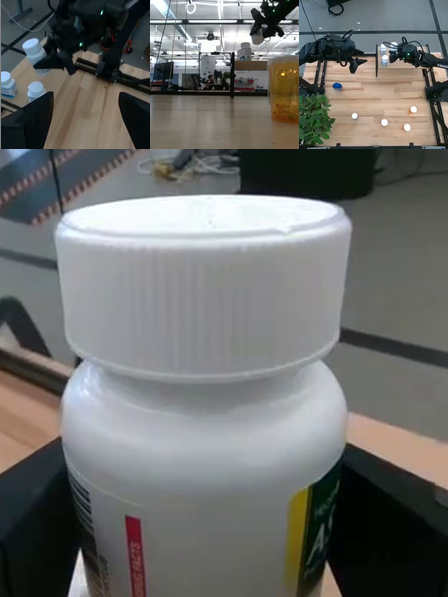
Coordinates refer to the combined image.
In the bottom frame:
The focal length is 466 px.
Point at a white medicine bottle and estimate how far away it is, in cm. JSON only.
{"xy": [200, 404], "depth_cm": 6.9}
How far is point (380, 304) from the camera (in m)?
1.711
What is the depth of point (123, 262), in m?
0.061
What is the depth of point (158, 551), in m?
0.074
